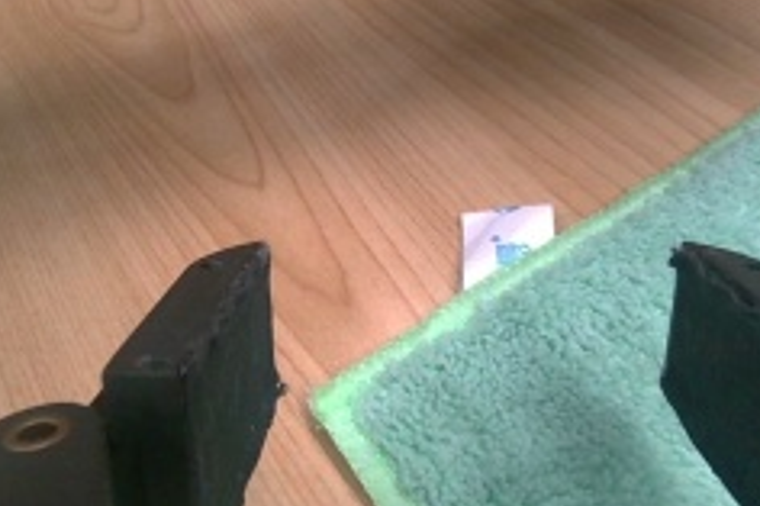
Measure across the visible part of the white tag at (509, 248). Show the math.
Actual size ≈ 1.6 cm
Edge pixels: (465, 248), (539, 248)
Size in the image = 539 - 465 = 74 px
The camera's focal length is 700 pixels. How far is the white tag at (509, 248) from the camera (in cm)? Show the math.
Distance from the camera = focal length · actual size / size in the image = 700 · 1.6 / 74 = 15.1 cm
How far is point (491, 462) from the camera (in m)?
0.128
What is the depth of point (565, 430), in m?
0.130
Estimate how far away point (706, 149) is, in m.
0.168
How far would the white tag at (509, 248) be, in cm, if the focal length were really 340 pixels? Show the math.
Distance from the camera = focal length · actual size / size in the image = 340 · 1.6 / 74 = 7.4 cm
